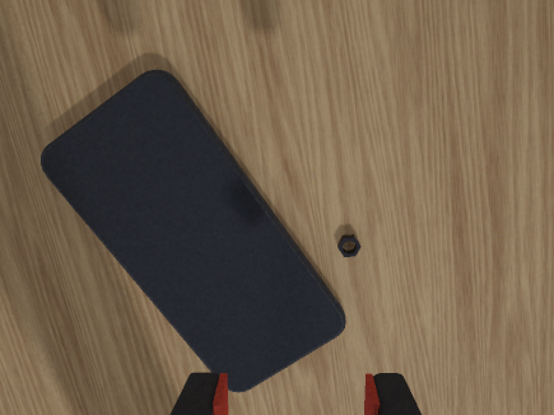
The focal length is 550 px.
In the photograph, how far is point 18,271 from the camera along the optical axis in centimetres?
27.3

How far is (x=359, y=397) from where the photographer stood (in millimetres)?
288

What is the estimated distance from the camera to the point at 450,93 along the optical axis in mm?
245

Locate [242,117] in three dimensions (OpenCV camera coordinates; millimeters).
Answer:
(-15, -40, 251)

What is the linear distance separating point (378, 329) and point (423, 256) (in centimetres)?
4.5

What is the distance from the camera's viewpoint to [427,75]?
244 millimetres

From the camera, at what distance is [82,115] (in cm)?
25.2

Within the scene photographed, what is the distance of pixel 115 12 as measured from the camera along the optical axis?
0.240 metres

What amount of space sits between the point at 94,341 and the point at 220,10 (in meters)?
0.174

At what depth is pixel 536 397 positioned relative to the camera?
0.286 metres

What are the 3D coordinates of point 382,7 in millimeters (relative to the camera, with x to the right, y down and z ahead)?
(45, -86, 237)

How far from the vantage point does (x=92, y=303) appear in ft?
0.908
